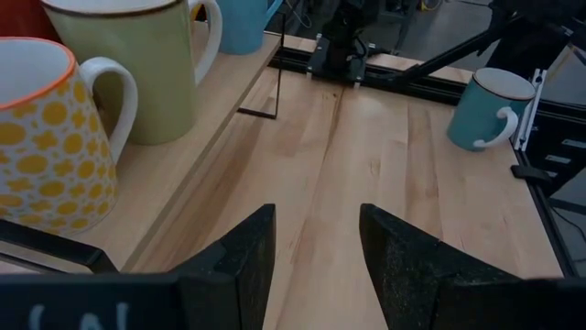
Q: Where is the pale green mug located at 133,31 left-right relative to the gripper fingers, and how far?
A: 116 mm to the left
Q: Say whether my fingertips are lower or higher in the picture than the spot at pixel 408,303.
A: Higher
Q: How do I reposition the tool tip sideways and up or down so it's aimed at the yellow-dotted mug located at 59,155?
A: 137 mm to the left / 8 mm up
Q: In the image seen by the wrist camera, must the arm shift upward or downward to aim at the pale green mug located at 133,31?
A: Up
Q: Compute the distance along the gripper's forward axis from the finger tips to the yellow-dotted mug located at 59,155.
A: 53 mm
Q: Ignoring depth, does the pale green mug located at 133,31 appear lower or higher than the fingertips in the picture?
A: Higher
